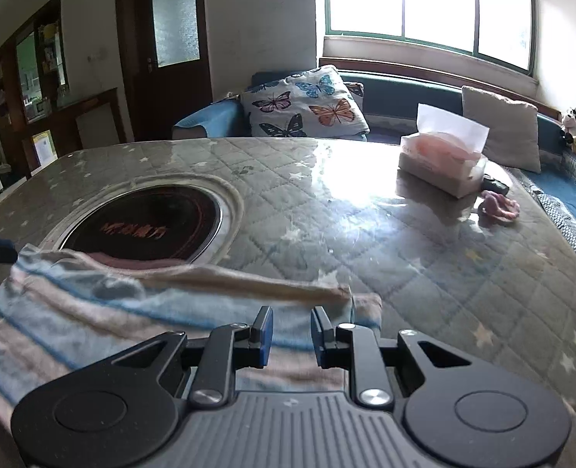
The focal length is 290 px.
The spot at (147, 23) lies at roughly 1.85 meters from the camera.
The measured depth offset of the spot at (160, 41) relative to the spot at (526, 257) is 1.76 meters.
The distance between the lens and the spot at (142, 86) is 2.15 meters.
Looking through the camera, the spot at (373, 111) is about 1.66 meters away.
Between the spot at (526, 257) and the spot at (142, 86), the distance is 2.85 meters.
